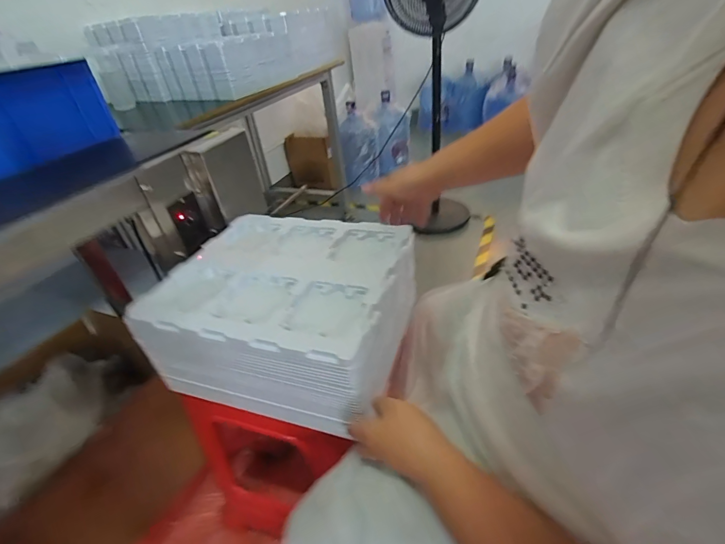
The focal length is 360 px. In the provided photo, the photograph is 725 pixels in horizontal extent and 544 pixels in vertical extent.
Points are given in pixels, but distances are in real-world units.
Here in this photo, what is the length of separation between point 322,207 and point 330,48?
30.38 inches

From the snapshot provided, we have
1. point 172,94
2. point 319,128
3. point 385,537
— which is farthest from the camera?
point 319,128

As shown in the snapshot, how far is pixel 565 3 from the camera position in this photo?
0.711ft

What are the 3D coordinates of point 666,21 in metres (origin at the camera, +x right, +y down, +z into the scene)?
(0.139, -0.115, 0.166)

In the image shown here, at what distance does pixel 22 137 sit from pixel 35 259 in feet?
1.302

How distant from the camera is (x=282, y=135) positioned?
84.07 inches

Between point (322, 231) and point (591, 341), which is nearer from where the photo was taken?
point (591, 341)

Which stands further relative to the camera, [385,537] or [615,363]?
[385,537]

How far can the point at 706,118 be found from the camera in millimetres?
154

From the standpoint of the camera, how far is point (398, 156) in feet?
7.640

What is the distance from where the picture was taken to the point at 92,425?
0.690m

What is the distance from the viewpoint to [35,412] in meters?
0.666

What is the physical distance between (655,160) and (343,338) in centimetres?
30.2

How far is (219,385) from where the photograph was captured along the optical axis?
1.587ft

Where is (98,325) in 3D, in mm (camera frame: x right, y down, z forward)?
(-610, 124, 835)

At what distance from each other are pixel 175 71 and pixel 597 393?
134.1 centimetres

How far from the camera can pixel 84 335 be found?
82.5cm

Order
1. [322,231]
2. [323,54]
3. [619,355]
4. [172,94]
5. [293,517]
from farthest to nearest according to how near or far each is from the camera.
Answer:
1. [323,54]
2. [172,94]
3. [322,231]
4. [293,517]
5. [619,355]

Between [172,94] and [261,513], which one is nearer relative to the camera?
[261,513]

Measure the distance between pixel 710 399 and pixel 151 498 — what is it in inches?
36.64

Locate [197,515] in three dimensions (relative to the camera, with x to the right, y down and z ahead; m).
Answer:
(-0.380, 0.561, 0.833)

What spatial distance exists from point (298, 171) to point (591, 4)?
86.44 inches

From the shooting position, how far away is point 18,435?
636 millimetres
